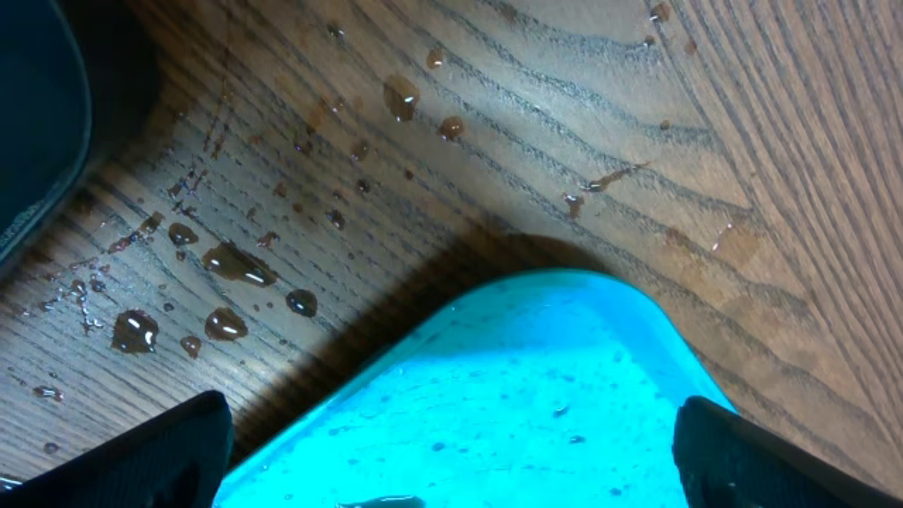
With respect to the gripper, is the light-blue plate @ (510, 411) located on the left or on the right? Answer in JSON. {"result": "right"}
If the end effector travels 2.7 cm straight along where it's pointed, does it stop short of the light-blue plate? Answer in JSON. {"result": true}
